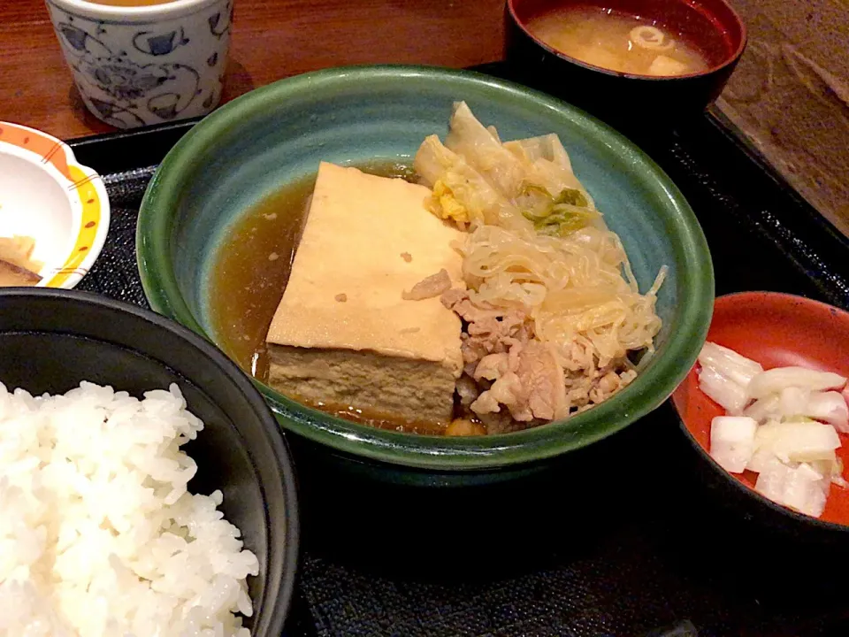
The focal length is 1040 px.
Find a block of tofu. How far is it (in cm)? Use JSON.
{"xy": [367, 303], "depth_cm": 34.0}
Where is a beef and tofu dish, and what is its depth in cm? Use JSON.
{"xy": [438, 290], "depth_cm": 34.6}
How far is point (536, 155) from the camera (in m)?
0.393
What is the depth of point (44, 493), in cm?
24.7
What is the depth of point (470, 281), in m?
0.354
